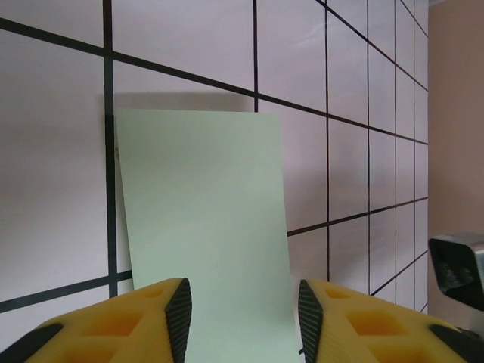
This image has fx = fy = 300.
Question: Distance and direction, both horizontal and vertical, from the gripper's aim to the pale mint-green paper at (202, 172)?
(A) right: 2.2 cm; up: 0.8 cm (B) left: 2.2 cm; up: 0.8 cm
Answer: B

Question: Does the TCP fall short of the pale mint-green paper after 3 cm along its heading?
(A) No (B) Yes
Answer: B

